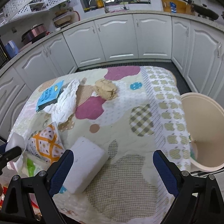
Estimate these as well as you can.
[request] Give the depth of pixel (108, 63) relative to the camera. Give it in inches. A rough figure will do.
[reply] approximately 56in
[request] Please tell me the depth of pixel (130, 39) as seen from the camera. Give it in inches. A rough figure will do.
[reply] approximately 43in
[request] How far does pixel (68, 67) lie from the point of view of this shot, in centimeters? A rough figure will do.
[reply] approximately 127cm
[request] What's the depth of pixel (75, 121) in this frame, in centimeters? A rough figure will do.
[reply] approximately 23cm
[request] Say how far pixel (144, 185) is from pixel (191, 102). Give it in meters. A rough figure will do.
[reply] approximately 0.33m
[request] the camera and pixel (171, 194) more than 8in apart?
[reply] no
